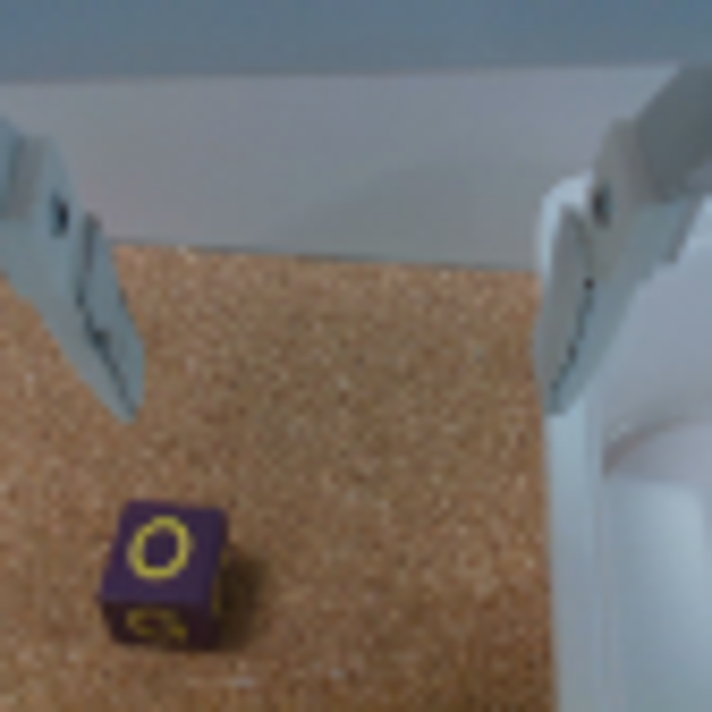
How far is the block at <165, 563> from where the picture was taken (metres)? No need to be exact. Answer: 0.29 metres
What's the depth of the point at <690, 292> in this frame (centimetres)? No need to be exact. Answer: 30 centimetres
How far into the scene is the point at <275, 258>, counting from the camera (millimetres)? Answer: 419 millimetres
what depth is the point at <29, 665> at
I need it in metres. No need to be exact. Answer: 0.30 metres
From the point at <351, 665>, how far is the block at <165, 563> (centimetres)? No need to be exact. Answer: 7 centimetres
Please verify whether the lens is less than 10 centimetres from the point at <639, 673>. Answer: no
